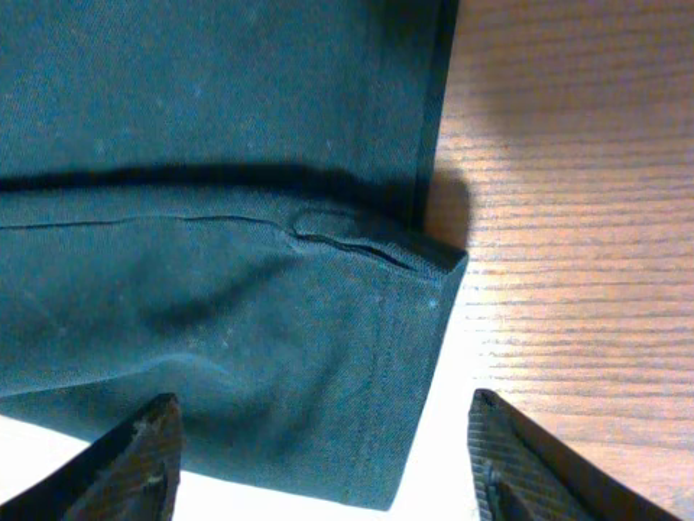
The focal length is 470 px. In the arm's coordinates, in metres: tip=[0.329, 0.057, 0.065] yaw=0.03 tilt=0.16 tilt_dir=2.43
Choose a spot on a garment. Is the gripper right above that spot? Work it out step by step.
Garment: at (146, 161)
Going straight down, the gripper lands at: (348, 289)
Error right in the image ≈ -0.071 m
Error up in the image ≈ 0.044 m
Image right, in the arm's axes = (cos(yaw), sin(yaw)) = (cos(0.03), sin(0.03)) = (1.000, 0.030)
Image up, in the arm's axes = (-sin(yaw), cos(yaw)) = (-0.030, 1.000)
Move = error right · image right + error up · image up = -0.071 · (1.000, 0.030) + 0.044 · (-0.030, 1.000) = (-0.072, 0.042) m
New position = tip + move = (0.329, 0.057) + (-0.072, 0.042) = (0.257, 0.099) m
Length of the move = √((-0.072)² + 0.042²) = 0.083 m
Lined up (within 0.02 m)? 0.083 ≥ 0.02, so no
